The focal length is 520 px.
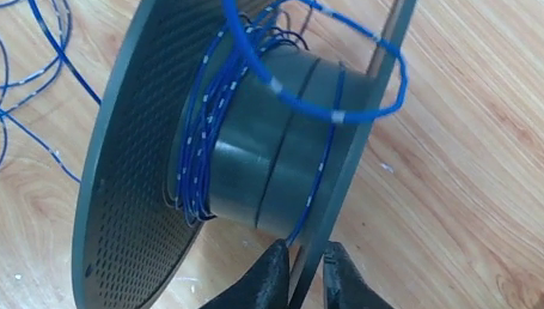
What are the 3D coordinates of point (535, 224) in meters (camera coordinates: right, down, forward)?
(0.174, 0.046, 0.320)

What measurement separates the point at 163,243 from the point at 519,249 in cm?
23.6

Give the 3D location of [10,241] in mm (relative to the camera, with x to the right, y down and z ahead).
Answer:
(-152, 52, 317)

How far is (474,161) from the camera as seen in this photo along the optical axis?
333mm

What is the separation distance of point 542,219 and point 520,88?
0.094 meters

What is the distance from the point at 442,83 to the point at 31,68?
270 millimetres

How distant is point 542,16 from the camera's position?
1.200 feet

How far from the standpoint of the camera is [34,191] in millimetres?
326

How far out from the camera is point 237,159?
0.179 m

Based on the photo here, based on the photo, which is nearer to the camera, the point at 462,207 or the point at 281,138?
the point at 281,138

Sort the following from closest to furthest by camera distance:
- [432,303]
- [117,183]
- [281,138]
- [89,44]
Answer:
[117,183] < [281,138] < [432,303] < [89,44]

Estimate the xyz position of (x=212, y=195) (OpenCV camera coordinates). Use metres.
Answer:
(-0.021, 0.015, 0.186)

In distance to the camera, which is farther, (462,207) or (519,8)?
(519,8)

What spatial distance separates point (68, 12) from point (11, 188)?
0.121m

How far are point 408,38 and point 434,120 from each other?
0.062 meters

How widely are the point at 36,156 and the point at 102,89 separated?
57mm

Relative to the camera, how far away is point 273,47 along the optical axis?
0.195 m

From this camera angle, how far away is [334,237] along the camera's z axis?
0.317 metres

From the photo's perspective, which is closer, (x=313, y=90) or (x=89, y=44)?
(x=313, y=90)

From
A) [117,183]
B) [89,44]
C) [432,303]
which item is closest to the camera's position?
[117,183]

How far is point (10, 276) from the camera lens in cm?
31.1

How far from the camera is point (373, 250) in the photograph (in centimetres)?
31.5

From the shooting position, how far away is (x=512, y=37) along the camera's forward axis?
0.360 m
